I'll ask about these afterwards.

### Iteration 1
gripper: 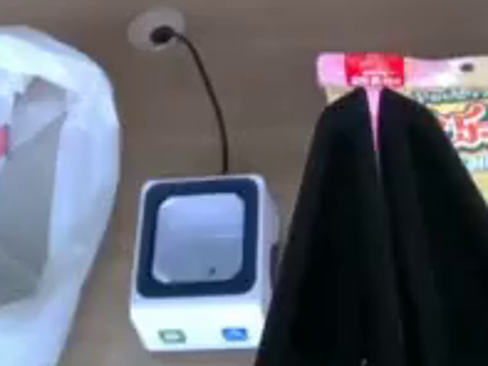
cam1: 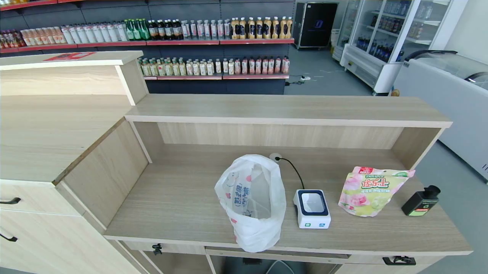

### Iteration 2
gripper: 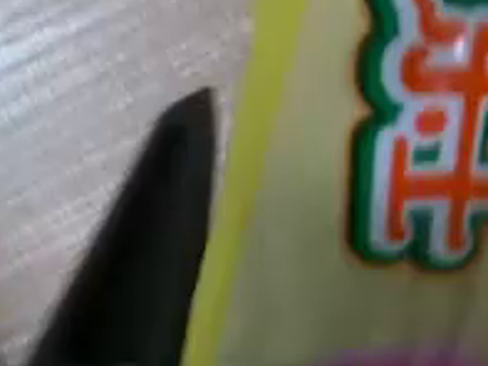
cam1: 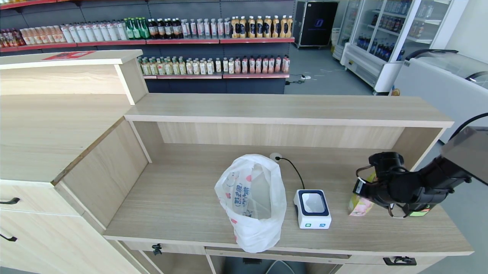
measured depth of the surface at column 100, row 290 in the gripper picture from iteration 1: 63.0 centimeters

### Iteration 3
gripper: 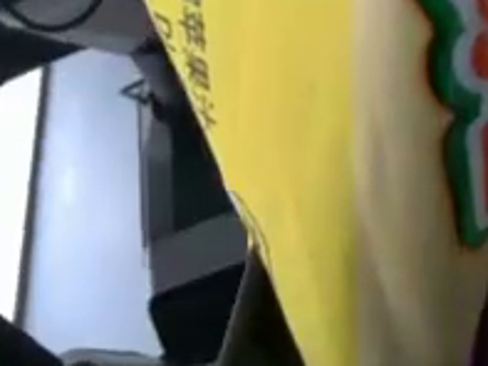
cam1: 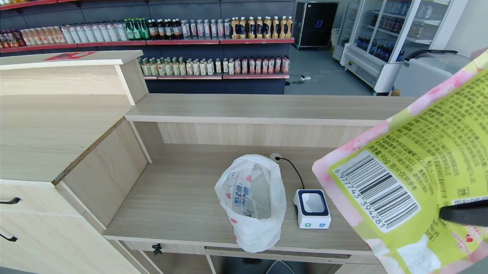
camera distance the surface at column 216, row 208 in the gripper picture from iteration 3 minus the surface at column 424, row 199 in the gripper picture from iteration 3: 57.1 centimeters
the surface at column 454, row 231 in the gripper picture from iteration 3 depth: 5.8 centimeters
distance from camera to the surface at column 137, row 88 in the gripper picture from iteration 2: 20.1 centimeters
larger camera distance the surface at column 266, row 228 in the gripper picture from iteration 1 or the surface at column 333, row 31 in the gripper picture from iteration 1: The surface at column 333, row 31 in the gripper picture from iteration 1
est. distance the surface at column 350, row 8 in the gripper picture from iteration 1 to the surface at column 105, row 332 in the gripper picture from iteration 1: 36.9 centimeters
